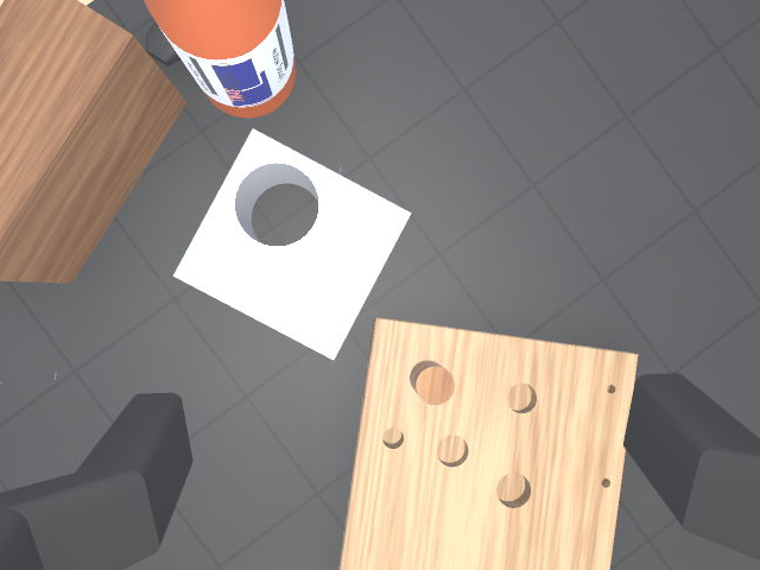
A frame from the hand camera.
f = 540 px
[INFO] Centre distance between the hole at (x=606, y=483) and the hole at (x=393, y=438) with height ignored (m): 0.101 metres
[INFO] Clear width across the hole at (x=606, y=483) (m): 0.004 metres
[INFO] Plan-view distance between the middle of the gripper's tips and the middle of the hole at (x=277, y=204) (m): 0.073 metres
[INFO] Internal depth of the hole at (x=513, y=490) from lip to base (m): 0.008 metres
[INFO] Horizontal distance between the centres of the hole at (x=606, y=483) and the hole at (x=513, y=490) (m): 0.043 metres
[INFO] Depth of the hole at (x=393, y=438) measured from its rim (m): 0.009 metres
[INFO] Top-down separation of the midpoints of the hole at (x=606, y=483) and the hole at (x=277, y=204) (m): 0.192 metres
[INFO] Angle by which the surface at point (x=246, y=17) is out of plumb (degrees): 25 degrees
